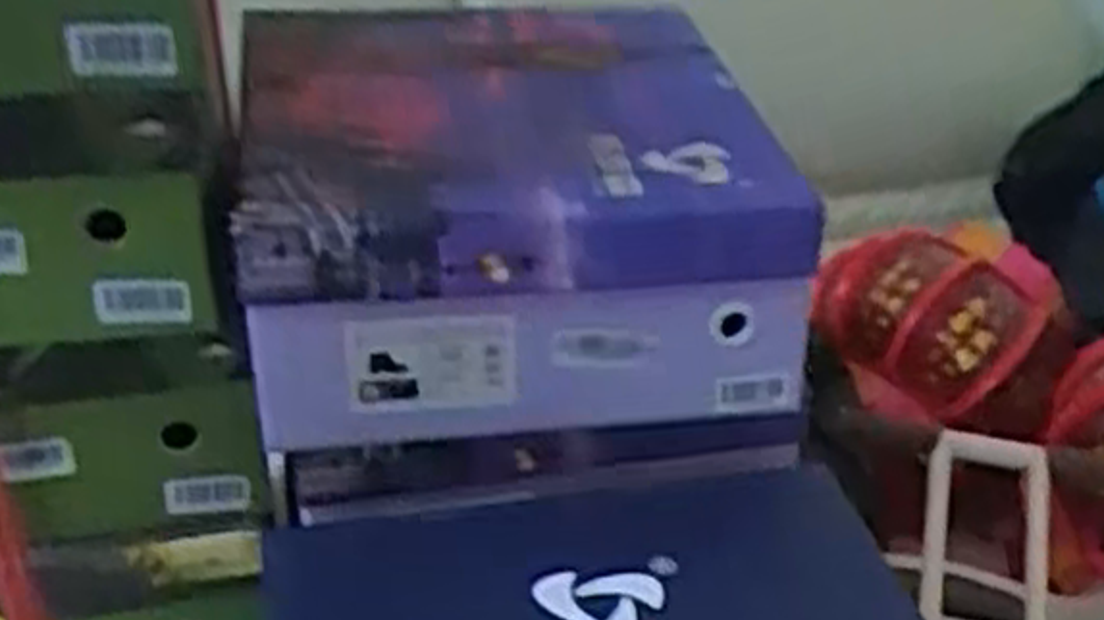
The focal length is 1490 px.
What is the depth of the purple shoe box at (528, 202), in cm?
85.3
